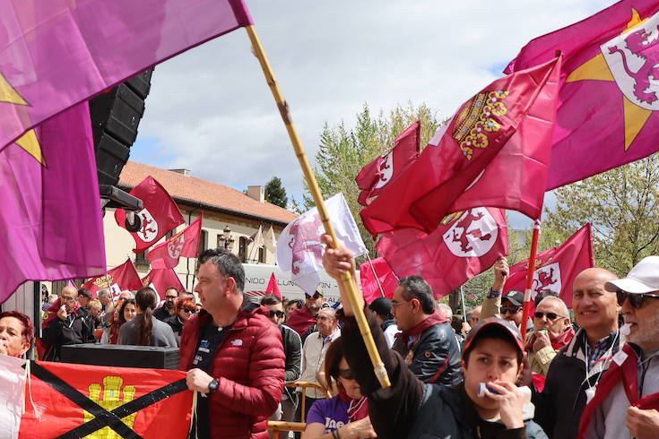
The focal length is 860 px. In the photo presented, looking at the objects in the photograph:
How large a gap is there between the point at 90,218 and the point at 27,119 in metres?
1.16

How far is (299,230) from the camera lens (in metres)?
9.87

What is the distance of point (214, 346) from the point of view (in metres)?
4.69

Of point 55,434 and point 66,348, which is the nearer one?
point 55,434

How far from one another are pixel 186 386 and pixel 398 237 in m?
3.40

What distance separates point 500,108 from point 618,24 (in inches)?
48.4

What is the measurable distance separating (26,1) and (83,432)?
2467mm

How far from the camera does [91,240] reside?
4321mm

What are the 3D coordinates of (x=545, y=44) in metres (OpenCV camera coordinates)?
(1.48, -1.19, 6.05)

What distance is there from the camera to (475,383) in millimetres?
2731

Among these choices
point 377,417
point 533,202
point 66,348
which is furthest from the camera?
point 66,348

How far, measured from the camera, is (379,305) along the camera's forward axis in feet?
24.2

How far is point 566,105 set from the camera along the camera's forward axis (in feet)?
19.0

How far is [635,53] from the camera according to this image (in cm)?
571

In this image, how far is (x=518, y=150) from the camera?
524 centimetres

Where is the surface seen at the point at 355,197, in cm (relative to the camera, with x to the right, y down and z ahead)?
(121, -100, 4062)

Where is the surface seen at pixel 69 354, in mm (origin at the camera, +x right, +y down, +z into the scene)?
(-1837, 953, 5944)

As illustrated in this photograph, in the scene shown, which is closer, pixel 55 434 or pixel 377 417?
pixel 377 417

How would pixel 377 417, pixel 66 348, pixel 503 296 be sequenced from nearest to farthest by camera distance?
pixel 377 417
pixel 66 348
pixel 503 296

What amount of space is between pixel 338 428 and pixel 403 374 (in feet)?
2.77

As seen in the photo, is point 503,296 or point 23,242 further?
point 503,296

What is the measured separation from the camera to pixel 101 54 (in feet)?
10.6

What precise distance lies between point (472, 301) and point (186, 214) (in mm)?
25048
